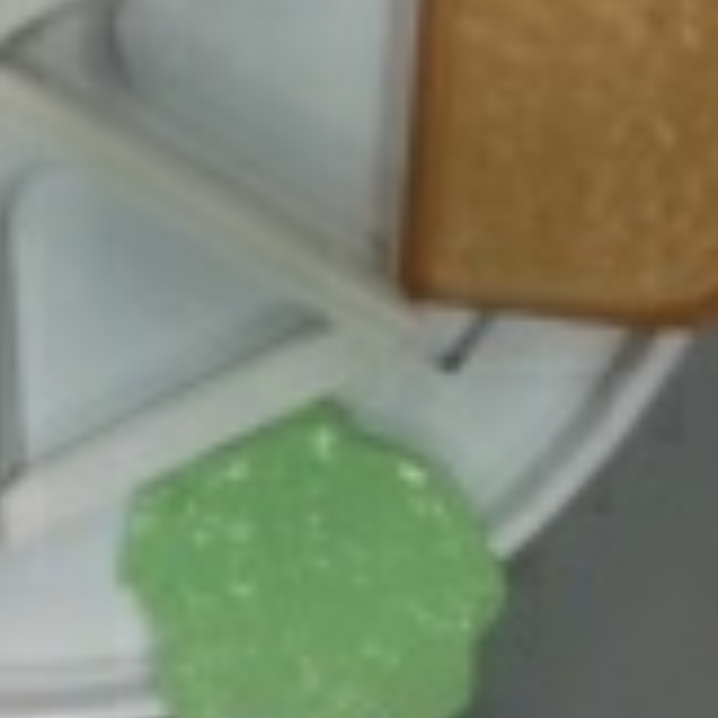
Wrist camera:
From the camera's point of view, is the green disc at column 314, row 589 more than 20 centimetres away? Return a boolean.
True
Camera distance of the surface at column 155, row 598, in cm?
25.5 centimetres
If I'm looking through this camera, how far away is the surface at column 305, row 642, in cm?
25.4 centimetres
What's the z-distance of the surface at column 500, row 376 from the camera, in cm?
24.7 centimetres
